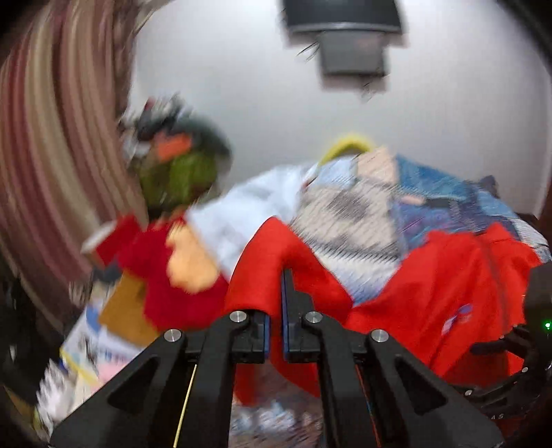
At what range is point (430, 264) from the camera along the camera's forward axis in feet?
0.87

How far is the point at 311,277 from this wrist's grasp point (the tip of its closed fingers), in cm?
2.2

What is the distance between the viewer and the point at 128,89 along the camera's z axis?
48.15 inches

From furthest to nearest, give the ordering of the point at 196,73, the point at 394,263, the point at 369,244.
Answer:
1. the point at 196,73
2. the point at 369,244
3. the point at 394,263

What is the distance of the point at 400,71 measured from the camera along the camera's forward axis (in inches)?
35.35

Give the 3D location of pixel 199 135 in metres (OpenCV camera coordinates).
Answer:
(-0.514, -0.578, 1.269)

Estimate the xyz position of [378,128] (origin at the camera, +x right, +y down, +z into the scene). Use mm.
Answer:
(655, -607, 1158)

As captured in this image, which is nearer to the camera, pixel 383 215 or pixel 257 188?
pixel 383 215

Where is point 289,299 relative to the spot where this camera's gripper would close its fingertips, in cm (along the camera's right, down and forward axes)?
(0.6, -0.1, -4.3)

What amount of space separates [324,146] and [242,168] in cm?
63.7

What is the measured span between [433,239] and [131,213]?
5.462ft

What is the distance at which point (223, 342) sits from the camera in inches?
2.51

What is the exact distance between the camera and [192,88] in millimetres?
1287

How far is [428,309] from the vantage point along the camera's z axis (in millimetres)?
222

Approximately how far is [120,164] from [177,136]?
51.2 centimetres

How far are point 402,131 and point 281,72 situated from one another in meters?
0.87

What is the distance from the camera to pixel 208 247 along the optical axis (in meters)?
0.40

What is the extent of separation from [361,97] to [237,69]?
841 mm

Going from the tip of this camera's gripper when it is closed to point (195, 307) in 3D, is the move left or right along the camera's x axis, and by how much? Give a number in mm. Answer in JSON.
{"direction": "left", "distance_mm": 144}

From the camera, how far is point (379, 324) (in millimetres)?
239

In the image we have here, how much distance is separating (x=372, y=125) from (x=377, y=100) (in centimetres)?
17.6

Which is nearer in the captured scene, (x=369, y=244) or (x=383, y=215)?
(x=369, y=244)

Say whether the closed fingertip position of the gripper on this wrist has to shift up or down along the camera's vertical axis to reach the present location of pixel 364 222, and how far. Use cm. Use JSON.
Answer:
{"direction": "up", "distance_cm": 3.4}

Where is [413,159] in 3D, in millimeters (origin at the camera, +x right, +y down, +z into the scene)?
(934, -430, 1189)

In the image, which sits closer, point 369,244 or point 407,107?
point 369,244

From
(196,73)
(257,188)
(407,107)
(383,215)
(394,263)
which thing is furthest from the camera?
(196,73)

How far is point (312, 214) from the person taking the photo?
0.48 m
